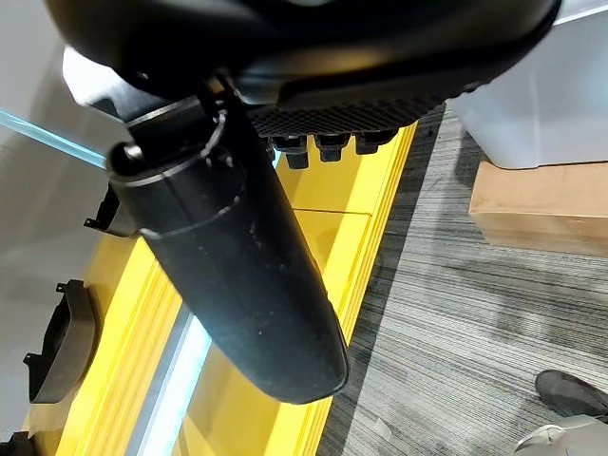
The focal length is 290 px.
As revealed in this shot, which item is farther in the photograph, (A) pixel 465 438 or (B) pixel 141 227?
(A) pixel 465 438

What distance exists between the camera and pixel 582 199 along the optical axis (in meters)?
0.428

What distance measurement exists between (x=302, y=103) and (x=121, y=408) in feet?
1.500

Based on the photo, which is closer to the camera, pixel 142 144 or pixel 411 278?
pixel 142 144

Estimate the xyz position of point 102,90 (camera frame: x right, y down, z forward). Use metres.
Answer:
(-0.042, -0.031, 0.061)

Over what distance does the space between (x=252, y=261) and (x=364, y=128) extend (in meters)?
0.050

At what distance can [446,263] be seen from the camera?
27.80 inches

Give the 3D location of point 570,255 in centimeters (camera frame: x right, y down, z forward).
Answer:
(51.5, 3.7, 55.2)

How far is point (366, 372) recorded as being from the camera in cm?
75.6

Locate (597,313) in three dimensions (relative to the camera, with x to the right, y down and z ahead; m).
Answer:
(0.519, 0.137, 0.501)

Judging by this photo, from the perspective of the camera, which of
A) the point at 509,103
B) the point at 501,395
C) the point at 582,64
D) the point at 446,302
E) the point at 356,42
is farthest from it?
the point at 446,302

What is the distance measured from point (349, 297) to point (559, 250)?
1.366 ft

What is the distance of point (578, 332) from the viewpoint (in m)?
0.511

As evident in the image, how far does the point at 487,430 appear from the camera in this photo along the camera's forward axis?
554mm

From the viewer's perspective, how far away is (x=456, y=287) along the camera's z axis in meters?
0.674

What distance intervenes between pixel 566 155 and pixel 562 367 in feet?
1.221

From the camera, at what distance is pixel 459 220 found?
28.29 inches

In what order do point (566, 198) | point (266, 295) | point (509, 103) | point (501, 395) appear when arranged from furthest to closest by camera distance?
point (501, 395)
point (566, 198)
point (509, 103)
point (266, 295)

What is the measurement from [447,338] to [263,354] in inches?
27.14

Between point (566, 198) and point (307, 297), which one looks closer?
point (307, 297)

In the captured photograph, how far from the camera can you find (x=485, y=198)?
0.527 metres

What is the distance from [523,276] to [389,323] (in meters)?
0.315

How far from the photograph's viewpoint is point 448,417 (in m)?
0.605
